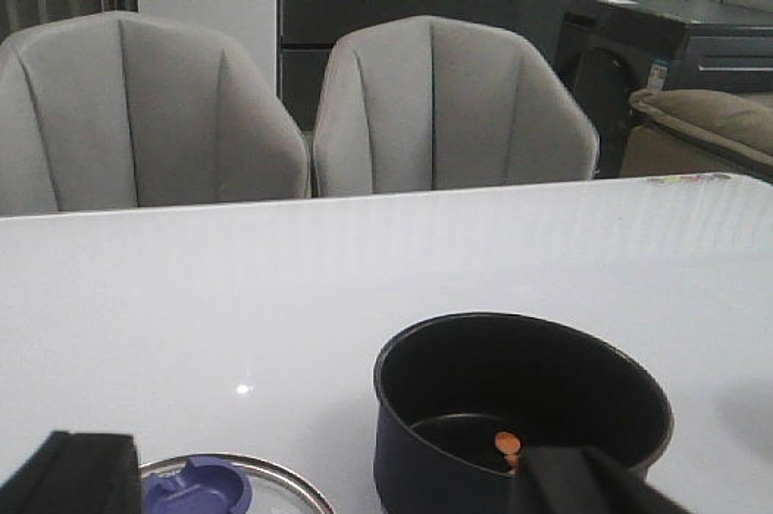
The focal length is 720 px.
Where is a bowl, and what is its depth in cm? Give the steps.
Pixel: (462, 378)
Edge pixels: (388, 513), (598, 339)
Span in pixels = √((598 − 388)² + (513 − 339)²) = 273 px
Real span ≈ 17.9 cm
Distance from the camera = focal length × real span ÷ span in pixels = 720 × 17.9 ÷ 273 = 47.2 cm
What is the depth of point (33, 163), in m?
1.01
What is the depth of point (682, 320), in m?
0.70
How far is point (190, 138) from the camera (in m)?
1.10
